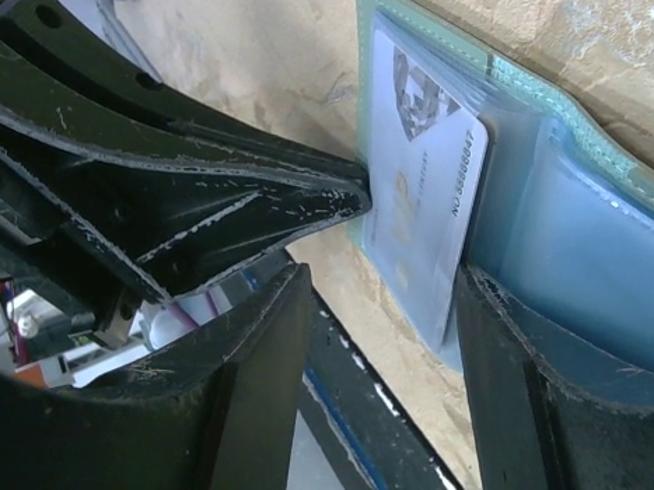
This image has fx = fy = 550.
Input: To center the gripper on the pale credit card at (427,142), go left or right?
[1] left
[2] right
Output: [2] right
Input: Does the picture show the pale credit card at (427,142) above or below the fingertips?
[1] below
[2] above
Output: [2] above
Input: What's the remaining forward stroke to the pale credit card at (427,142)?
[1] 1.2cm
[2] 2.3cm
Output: [2] 2.3cm
